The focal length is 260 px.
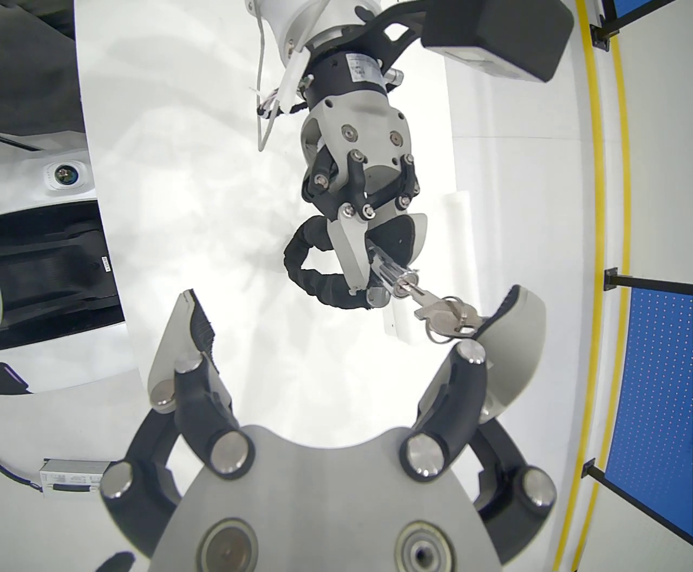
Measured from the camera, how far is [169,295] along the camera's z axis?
1.317ft

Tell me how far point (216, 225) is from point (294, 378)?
29.5 cm

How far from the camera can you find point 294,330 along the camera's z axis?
17.98 inches

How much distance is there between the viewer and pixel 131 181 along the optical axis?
36.9 cm

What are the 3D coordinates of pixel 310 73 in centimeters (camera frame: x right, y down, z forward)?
(-1.8, -14.6, 18.0)

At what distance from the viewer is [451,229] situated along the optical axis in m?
0.485

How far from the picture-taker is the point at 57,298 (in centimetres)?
63.3

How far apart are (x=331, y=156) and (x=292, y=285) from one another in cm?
30.5

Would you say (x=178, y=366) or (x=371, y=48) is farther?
(x=371, y=48)

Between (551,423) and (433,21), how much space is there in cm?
234.3

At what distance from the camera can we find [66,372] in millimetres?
626

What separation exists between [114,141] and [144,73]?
0.354ft

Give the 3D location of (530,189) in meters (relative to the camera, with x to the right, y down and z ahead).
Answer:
(1.025, -0.458, 1.296)

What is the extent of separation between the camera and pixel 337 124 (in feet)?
0.534

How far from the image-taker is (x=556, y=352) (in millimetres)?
1524

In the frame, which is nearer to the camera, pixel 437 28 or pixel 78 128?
pixel 437 28

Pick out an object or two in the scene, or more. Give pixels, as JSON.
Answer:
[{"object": "key ring", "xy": [439, 333]}]

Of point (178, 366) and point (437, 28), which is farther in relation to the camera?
point (437, 28)
